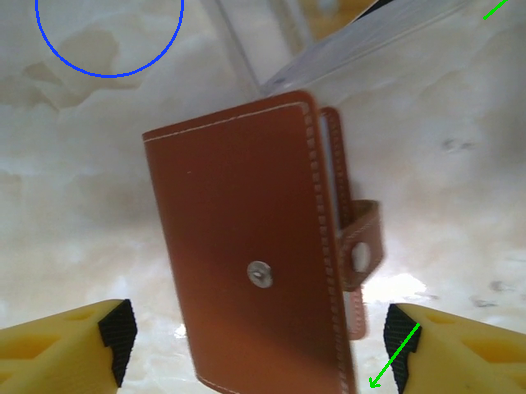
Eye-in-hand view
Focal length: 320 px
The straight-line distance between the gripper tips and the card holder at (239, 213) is 0.03 metres.
